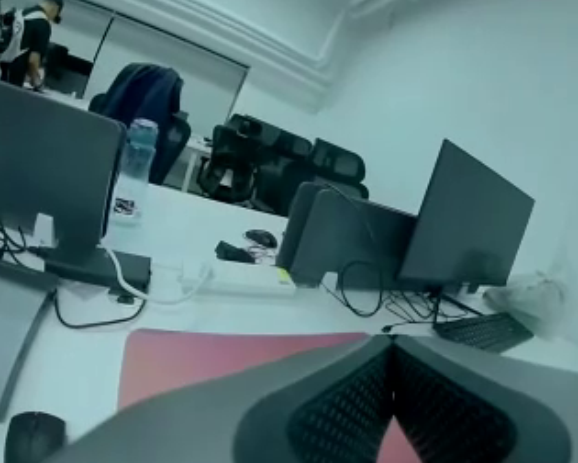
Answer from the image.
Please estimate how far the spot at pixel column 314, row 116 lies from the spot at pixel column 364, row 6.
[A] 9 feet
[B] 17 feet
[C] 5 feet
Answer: [C] 5 feet
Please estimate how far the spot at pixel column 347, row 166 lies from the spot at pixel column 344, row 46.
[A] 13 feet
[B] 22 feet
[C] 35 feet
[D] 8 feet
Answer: [D] 8 feet
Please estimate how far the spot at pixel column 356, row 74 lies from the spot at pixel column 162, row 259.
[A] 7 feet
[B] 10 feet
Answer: [B] 10 feet
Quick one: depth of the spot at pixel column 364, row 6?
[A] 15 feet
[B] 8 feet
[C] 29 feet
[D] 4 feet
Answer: [B] 8 feet
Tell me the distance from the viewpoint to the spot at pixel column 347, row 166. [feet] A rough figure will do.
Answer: 5 feet
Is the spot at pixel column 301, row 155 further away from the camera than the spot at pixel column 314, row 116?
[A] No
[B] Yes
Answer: [A] No
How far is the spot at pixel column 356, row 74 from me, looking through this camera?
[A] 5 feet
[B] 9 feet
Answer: [B] 9 feet
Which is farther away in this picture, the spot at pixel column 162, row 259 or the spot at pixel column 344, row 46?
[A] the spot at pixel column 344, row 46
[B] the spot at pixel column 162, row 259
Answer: [A] the spot at pixel column 344, row 46
